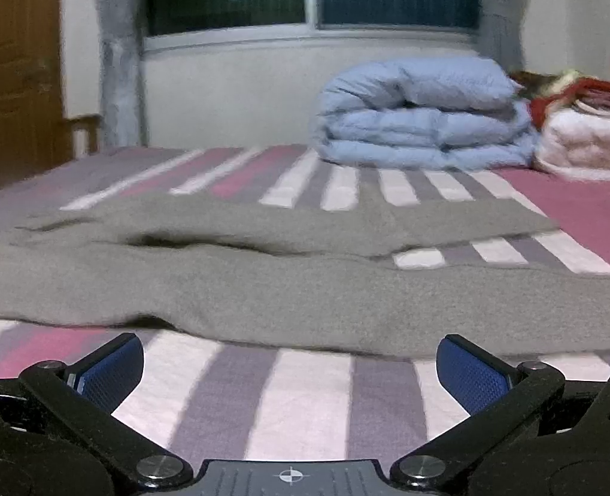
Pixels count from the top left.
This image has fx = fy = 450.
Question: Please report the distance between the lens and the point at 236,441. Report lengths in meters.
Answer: Looks like 0.225 m.

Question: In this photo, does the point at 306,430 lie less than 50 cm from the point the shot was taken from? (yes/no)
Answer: Yes.

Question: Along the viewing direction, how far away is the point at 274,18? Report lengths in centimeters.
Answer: It's roughly 171.1 cm from the lens.

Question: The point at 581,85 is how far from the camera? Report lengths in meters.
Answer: Estimated at 0.816 m.

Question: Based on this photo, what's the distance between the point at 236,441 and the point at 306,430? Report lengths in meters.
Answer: Straight line: 0.039 m.

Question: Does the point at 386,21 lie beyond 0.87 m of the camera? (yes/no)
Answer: Yes.

